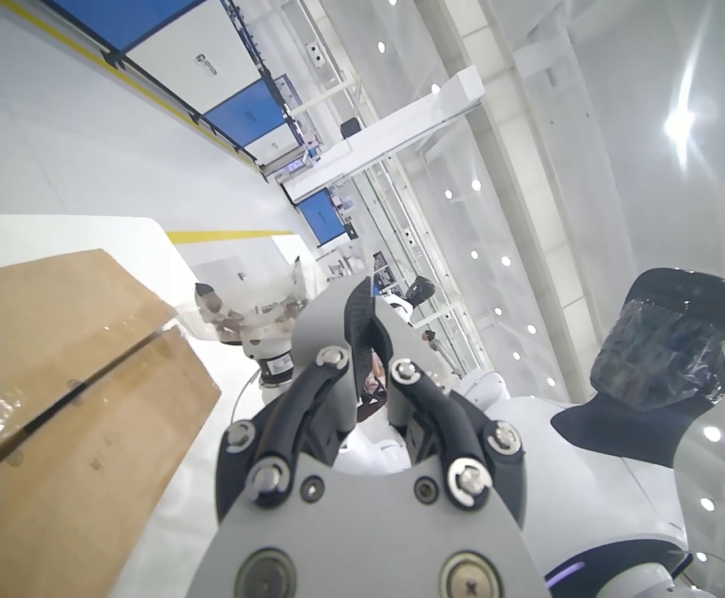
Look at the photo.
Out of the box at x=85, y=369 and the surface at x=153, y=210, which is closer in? box at x=85, y=369
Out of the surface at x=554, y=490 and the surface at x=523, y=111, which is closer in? surface at x=554, y=490
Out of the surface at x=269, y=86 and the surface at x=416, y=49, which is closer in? surface at x=269, y=86
